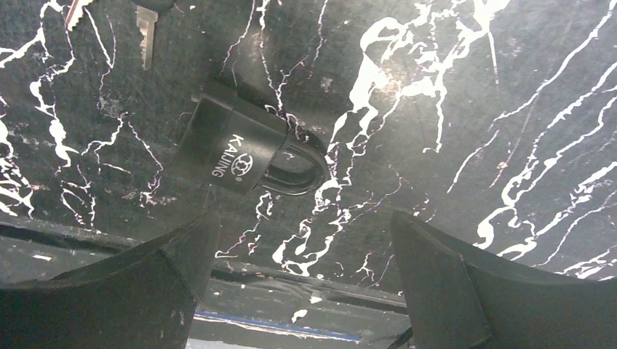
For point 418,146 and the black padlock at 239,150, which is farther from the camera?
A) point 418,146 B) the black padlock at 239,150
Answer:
A) point 418,146
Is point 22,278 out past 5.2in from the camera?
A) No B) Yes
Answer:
B) Yes
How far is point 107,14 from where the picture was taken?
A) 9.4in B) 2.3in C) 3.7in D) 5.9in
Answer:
D) 5.9in
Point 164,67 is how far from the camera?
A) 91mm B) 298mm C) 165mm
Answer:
C) 165mm
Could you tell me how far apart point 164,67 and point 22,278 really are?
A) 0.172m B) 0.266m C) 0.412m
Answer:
B) 0.266m
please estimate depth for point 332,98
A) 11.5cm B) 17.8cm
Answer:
B) 17.8cm
